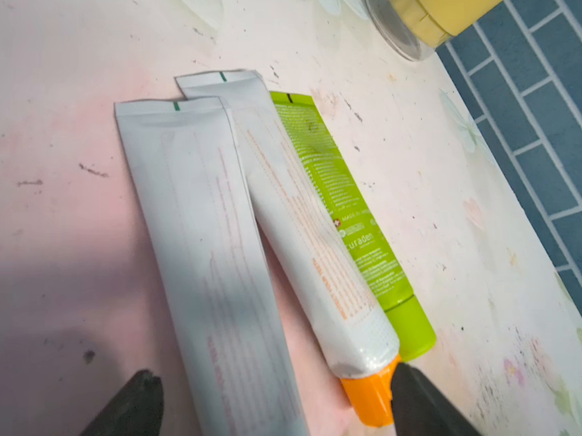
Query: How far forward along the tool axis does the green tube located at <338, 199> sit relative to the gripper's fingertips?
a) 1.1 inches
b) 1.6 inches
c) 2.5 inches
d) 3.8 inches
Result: d
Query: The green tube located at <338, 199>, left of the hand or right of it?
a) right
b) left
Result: a
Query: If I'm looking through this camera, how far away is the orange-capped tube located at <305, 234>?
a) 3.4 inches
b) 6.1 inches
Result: b
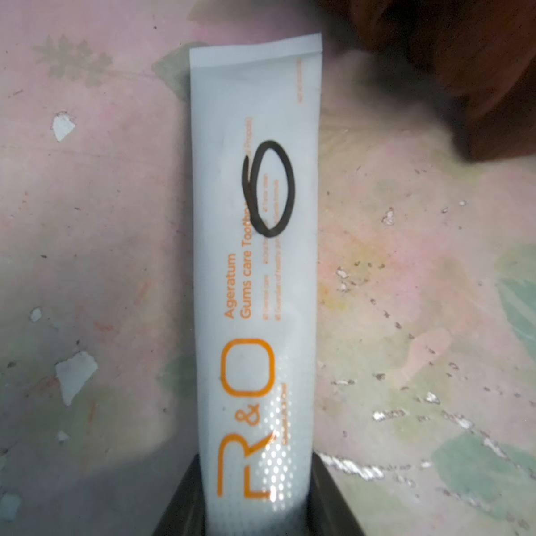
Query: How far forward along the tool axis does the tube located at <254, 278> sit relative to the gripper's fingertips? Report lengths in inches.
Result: 0.7 inches.
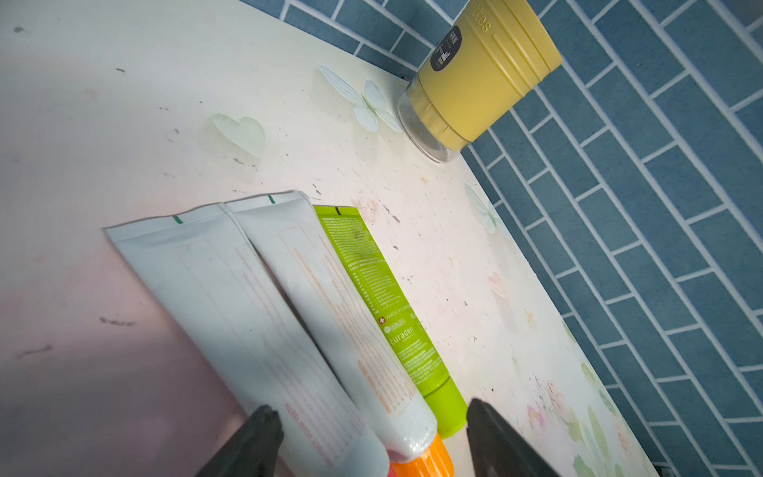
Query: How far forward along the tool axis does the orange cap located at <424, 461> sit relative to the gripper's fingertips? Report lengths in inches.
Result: 0.3 inches.
